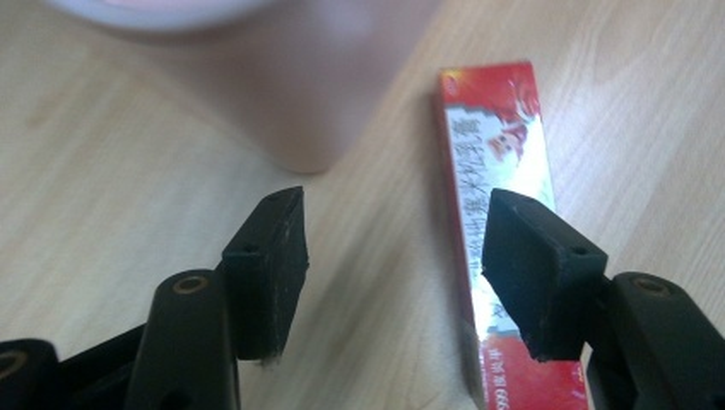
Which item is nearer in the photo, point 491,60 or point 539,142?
point 539,142

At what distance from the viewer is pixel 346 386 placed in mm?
164

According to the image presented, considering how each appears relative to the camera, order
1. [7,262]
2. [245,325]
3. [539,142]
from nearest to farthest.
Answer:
[245,325] → [539,142] → [7,262]

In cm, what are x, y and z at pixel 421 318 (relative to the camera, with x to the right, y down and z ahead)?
(2.6, 5.1, 16.7)

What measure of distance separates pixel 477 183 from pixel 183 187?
0.436 feet

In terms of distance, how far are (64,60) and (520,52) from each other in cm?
22.4

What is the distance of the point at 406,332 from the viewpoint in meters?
0.17

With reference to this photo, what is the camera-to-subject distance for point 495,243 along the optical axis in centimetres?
9.8

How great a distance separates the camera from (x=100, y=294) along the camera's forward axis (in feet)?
0.56

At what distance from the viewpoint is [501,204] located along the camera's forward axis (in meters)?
0.09

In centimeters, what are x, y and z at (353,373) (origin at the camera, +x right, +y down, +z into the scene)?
(-0.4, 7.5, 16.5)

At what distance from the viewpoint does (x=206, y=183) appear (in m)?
0.17

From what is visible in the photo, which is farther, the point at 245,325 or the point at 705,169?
the point at 705,169

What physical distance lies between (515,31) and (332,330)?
16.7cm

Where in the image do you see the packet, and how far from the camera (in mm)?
(500, 171), 150 mm

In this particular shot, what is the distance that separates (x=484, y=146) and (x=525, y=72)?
37 mm

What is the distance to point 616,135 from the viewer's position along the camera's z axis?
0.573 ft

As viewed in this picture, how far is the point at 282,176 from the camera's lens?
0.17 m
